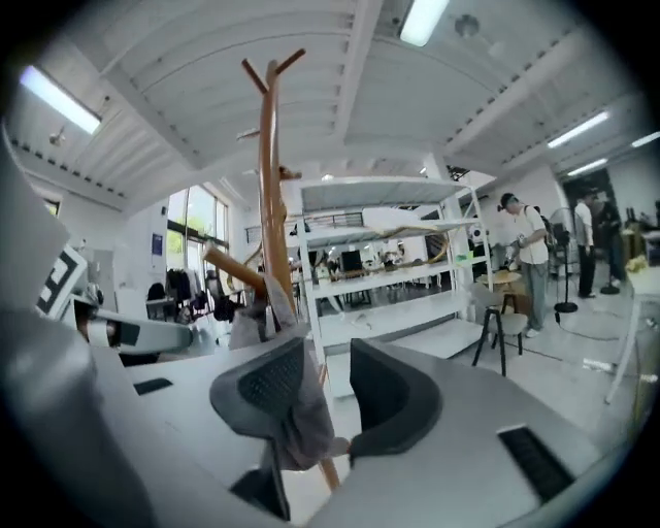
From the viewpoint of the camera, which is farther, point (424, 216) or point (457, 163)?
point (424, 216)

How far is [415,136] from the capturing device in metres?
1.829

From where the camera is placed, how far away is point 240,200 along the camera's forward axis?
5.834m

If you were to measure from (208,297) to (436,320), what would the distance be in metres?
5.683

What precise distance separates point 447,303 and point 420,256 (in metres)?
3.062

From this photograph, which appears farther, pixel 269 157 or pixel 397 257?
pixel 397 257

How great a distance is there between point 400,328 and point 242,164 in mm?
2500

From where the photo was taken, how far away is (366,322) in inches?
54.06

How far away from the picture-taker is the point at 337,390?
1.095 m

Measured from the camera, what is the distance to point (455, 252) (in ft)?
6.156

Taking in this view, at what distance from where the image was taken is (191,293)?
3.080 m

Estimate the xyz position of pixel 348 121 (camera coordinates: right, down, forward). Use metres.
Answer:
(0.200, -1.545, 1.365)

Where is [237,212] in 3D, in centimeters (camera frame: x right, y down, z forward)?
(-399.9, -211.0, 603.6)

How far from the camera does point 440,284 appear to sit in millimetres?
3601

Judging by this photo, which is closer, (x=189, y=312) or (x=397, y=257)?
(x=189, y=312)

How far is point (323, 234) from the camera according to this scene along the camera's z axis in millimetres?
1208

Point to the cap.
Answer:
(300, 423)

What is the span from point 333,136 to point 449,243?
86.41 inches
